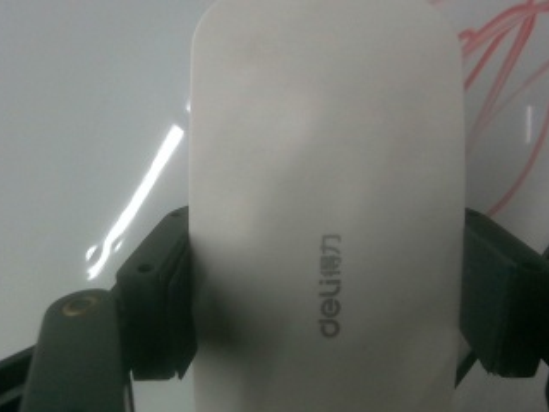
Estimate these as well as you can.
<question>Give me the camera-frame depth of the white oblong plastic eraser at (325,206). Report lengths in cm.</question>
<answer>8</answer>
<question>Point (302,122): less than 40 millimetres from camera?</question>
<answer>No</answer>
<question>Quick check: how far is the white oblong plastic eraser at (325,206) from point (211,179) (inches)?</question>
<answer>1</answer>
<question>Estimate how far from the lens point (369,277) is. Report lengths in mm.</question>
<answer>81</answer>
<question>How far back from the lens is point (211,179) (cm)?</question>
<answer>8</answer>
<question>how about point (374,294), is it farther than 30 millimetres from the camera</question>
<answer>Yes</answer>
